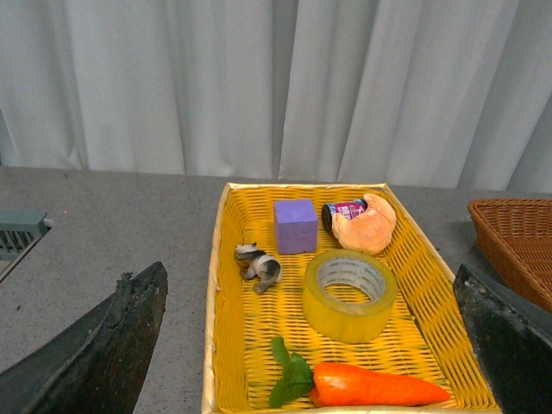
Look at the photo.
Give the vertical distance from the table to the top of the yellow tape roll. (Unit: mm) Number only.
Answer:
59
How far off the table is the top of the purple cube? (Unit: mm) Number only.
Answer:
71
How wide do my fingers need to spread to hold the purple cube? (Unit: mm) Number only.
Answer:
62
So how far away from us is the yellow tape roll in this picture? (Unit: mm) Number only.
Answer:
376
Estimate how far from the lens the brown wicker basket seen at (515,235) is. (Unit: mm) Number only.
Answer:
576
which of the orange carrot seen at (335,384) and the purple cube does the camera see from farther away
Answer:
purple cube
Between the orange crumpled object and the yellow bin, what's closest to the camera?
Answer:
yellow bin
